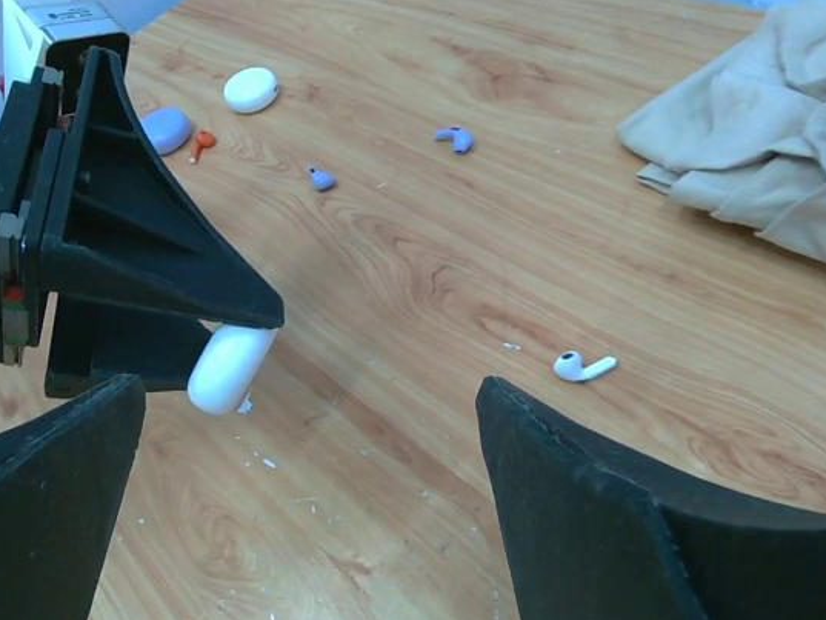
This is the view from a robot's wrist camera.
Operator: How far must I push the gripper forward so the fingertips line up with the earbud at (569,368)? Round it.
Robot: 10 centimetres
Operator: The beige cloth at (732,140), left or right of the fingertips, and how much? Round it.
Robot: 23 centimetres right
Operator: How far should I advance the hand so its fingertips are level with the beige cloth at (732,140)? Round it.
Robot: 21 centimetres
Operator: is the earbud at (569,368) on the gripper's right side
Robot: yep
